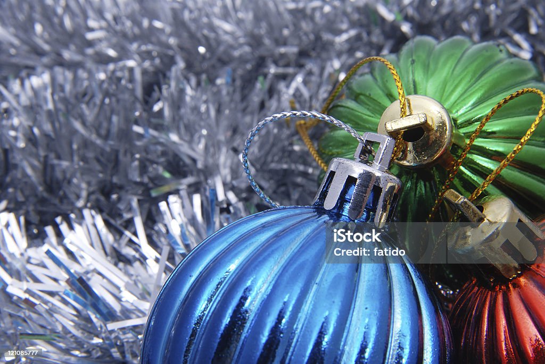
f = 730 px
1. What's the distance to the shiny blue glass ball from the camera position?
About 0.097 meters.
2. Of the point at (x=302, y=86) and the silver ornament cap at (x=362, y=182), which is a longer way from the camera?
The point at (x=302, y=86).
3. Estimate, in the real 3D scene, the distance from the gold hanging cord at (x=333, y=95) to the silver ornament cap at (x=362, y=182).
About 0.032 meters.
4. The point at (x=219, y=266) closer than the gold hanging cord at (x=333, y=95)?
Yes.
5. Tell me how far into the scene the looped cord at (x=288, y=116) sits, measured from the camera.
About 0.115 meters.
6. Tell me the distance between the shiny blue glass ball at (x=291, y=299) and the looped cord at (x=288, y=116).
About 0.031 meters.
7. How far is the gold ornament cap at (x=419, y=130) from me, looking through this camera?
About 0.114 meters.
